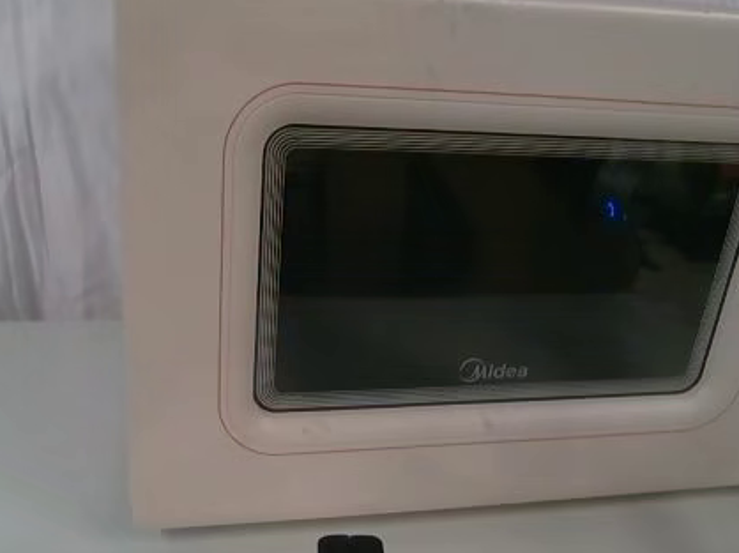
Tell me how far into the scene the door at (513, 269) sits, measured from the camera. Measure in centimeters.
32.3 centimeters
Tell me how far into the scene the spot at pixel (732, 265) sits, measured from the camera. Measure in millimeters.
356 millimeters
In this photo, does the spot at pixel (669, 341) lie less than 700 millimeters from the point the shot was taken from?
yep
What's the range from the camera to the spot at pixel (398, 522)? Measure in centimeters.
35.9 centimeters
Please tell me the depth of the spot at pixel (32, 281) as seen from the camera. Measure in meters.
0.601 meters
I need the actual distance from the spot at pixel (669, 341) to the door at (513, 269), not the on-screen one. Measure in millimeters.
101 millimeters
